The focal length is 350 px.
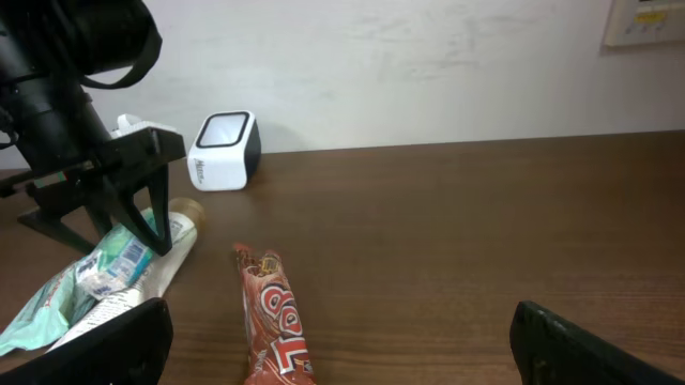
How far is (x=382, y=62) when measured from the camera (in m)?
0.556

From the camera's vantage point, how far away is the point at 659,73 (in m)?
0.522

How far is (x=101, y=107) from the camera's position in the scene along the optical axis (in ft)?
2.099

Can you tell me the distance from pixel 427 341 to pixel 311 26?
47.4 centimetres

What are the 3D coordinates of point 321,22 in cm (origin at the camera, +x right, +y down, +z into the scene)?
(-2.7, -26.0, 53.5)

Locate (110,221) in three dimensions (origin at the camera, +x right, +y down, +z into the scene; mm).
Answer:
(-209, 28, 315)

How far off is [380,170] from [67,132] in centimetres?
39.2

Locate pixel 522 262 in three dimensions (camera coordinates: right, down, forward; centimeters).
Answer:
(17.9, 7.0, 33.7)

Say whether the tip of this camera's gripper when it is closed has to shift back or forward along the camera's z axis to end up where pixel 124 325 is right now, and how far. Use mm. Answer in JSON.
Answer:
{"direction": "back", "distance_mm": 19}

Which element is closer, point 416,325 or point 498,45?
point 416,325

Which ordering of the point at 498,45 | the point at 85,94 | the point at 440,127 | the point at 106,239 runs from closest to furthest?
the point at 85,94 → the point at 106,239 → the point at 498,45 → the point at 440,127

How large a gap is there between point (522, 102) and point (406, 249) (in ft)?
1.196

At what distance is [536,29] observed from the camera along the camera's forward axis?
1.671ft

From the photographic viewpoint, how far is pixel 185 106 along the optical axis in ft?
2.048

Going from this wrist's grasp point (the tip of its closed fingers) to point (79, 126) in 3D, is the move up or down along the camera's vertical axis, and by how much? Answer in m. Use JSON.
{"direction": "up", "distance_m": 0.082}

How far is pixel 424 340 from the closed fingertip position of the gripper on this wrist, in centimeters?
20.8

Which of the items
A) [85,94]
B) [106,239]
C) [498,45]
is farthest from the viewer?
[498,45]

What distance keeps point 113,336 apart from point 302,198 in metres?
0.420

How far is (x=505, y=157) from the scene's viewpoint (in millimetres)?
539

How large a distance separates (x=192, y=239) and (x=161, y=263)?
57mm

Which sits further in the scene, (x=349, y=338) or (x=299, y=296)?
(x=299, y=296)

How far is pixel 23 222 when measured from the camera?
26.7 cm

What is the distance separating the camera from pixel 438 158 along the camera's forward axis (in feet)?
1.833

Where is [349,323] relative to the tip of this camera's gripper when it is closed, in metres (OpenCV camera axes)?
(0.009, 0.078, 0.201)

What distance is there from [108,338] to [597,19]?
2.155 ft

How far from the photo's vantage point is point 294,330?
0.869 feet

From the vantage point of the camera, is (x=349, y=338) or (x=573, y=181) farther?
(x=573, y=181)
